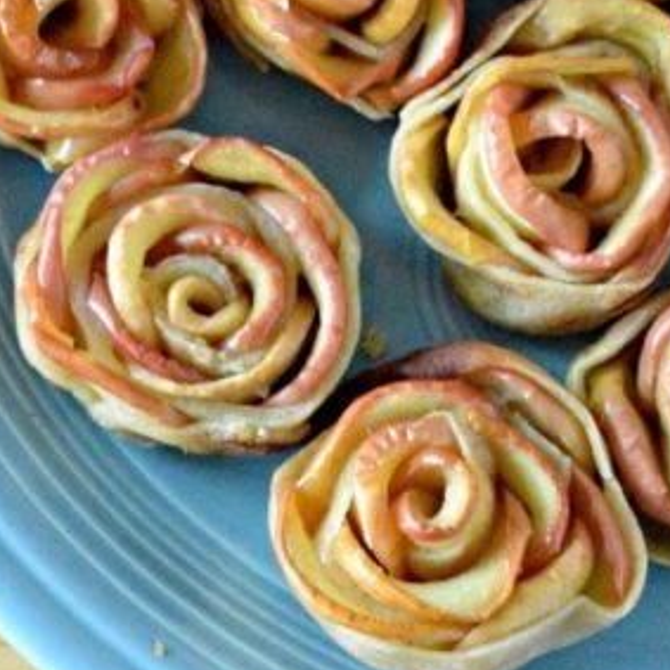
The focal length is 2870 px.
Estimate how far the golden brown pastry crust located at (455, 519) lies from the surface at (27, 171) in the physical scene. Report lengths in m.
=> around 0.108 m
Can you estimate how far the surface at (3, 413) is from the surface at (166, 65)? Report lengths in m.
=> around 0.072 m
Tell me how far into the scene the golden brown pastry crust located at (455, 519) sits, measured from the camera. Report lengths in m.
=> around 0.512 m
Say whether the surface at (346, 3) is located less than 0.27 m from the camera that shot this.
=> no
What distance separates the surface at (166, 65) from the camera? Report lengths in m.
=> around 0.533 m
